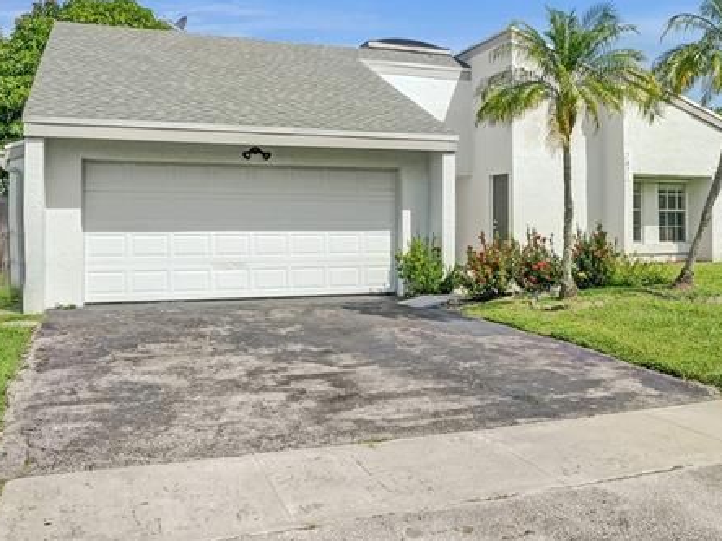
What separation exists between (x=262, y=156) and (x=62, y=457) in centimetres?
930

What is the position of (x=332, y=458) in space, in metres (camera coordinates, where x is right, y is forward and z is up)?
(-0.17, 5.85, -1.31)

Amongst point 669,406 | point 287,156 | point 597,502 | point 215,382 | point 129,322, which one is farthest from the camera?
point 287,156

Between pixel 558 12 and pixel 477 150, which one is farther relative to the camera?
pixel 477 150

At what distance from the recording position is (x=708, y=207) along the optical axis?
14501 millimetres

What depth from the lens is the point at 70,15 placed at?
30.5 meters

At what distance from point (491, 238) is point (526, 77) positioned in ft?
17.9

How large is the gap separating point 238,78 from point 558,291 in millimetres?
7554

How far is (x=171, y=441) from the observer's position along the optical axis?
6.44 meters

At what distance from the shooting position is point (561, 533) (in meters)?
4.35

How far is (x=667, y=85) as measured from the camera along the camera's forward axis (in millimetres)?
14085

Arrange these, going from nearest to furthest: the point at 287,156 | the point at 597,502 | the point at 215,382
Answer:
the point at 597,502, the point at 215,382, the point at 287,156

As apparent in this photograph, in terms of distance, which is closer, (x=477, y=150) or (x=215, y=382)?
(x=215, y=382)

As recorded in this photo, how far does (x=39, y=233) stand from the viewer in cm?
1354

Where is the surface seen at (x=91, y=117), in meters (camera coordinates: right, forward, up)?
(-4.16, 13.53, 2.43)

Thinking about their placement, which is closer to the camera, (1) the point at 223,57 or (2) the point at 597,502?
(2) the point at 597,502

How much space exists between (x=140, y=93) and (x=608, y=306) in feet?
29.1

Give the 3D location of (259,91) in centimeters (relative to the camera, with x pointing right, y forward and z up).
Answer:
(-186, 1590, 343)

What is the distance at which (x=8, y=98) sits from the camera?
29656 millimetres

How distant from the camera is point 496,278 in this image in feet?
46.8

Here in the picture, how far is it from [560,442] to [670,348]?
395 cm

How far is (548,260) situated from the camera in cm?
1447

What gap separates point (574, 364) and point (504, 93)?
231 inches
